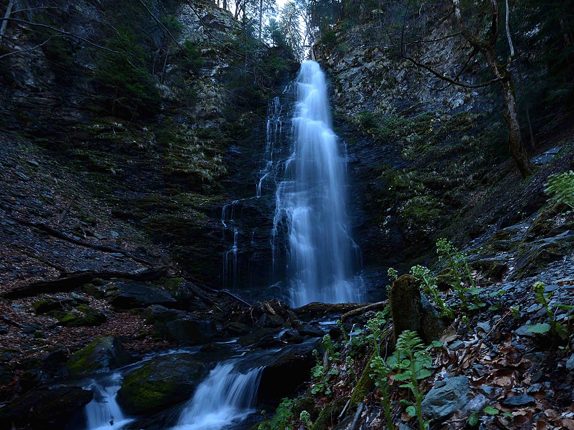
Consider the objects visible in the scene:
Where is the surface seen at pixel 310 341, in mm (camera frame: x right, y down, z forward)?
(568, 3072, 7152)

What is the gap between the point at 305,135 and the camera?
71.6 ft

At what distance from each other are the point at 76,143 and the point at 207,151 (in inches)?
286

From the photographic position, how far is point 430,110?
58.5ft

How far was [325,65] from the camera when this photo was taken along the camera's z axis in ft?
89.8

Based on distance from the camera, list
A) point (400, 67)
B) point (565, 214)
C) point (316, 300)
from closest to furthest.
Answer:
1. point (565, 214)
2. point (316, 300)
3. point (400, 67)

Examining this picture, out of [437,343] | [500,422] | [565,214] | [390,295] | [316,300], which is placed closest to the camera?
[500,422]

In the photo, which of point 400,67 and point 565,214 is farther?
point 400,67

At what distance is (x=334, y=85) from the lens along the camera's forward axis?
2478cm

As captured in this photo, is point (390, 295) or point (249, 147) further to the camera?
point (249, 147)

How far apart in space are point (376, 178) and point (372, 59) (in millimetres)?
12152

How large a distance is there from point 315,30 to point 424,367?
3945 cm

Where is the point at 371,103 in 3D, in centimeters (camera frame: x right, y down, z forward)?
(617, -819, 2152)

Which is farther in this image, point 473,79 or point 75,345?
point 473,79

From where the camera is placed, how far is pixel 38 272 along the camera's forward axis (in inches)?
327

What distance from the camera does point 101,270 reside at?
9.80 metres

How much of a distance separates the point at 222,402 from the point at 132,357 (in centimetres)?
269

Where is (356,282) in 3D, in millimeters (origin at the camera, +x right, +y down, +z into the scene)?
(3325, 3230, 13961)

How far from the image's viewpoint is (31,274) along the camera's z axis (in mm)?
8109

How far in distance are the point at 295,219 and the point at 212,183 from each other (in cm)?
565

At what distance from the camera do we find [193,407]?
17.6ft

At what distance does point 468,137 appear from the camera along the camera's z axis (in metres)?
14.4

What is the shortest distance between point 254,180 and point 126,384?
1450cm
